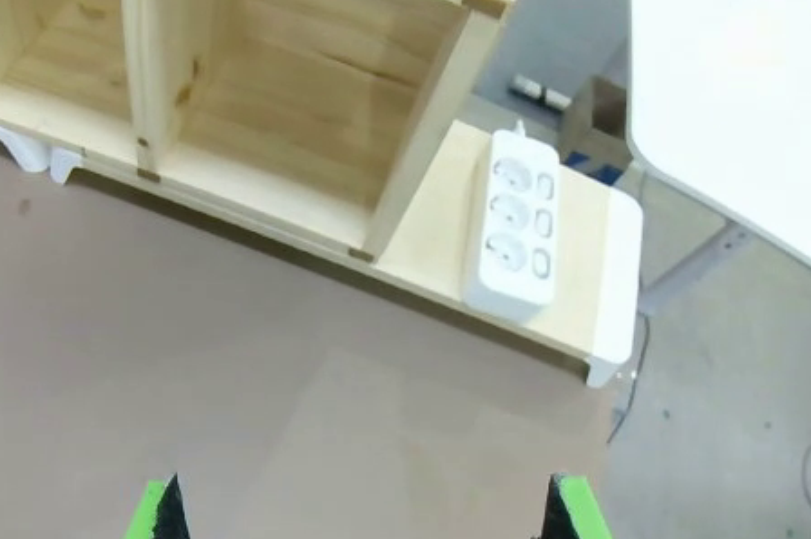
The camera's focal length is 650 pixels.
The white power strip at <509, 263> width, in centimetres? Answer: Around 7.6 cm, I'd say.
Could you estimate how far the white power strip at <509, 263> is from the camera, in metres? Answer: It's about 0.525 m away.
